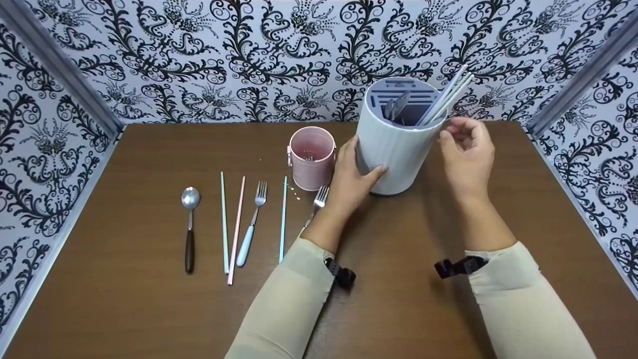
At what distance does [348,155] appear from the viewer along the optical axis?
1.626ft

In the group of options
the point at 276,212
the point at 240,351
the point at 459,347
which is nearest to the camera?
the point at 240,351

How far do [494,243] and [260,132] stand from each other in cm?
57.9

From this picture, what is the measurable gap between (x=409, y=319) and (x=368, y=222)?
0.630 feet

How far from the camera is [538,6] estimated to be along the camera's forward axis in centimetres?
49.1

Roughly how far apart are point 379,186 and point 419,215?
0.111 metres

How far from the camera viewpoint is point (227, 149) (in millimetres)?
679

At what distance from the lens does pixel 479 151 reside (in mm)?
395

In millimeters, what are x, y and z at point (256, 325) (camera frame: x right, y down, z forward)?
(-87, 212, 374)

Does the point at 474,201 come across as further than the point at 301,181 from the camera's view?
No

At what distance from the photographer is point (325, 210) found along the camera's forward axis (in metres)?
0.461

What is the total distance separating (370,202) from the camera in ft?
1.925

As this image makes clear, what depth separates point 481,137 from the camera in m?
0.400

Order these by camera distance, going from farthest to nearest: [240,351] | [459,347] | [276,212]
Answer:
[276,212] → [459,347] → [240,351]

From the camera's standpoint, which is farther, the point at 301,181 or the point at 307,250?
the point at 301,181

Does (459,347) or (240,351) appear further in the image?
(459,347)

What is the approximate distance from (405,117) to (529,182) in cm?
40.3

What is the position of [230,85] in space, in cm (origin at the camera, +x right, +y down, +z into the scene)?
(-21.1, -22.1, 62.7)

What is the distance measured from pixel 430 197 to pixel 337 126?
1.013 feet

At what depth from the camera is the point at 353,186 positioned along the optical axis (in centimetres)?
46.9

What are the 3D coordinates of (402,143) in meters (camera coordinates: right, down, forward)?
(0.147, -0.058, 0.450)

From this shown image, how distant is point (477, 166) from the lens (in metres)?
0.394

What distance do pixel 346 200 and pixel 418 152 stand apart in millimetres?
162
